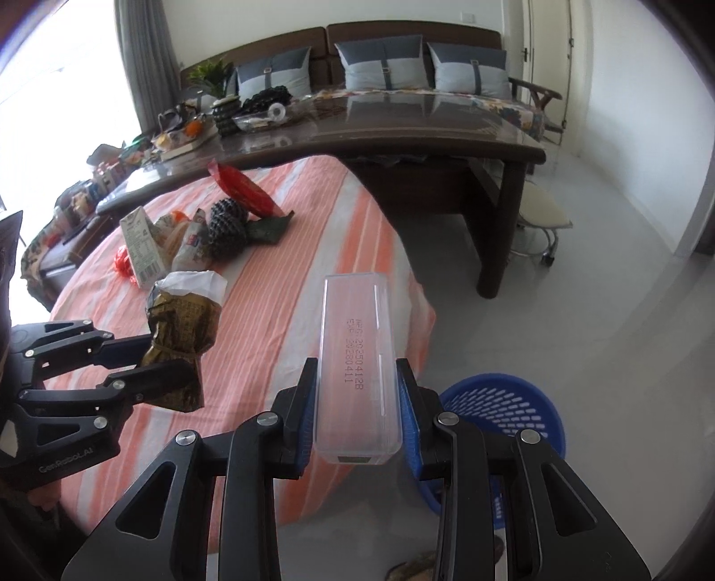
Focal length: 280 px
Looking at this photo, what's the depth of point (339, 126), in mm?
566 millimeters.
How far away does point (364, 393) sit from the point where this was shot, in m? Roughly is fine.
0.09 meters.
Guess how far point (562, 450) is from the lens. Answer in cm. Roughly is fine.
28 centimeters.
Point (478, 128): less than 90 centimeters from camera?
Yes.
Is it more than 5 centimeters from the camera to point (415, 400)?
Yes.
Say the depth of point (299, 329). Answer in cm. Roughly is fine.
22 centimeters.
